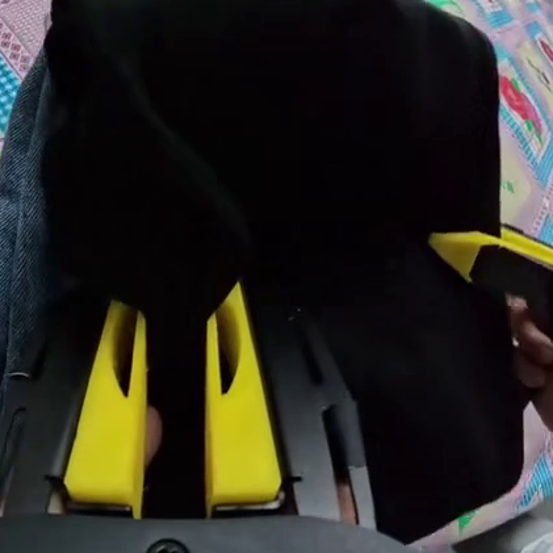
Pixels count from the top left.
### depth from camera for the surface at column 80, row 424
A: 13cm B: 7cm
B

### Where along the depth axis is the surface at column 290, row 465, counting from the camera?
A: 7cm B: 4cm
A

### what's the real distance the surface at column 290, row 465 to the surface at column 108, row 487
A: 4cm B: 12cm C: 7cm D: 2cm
A

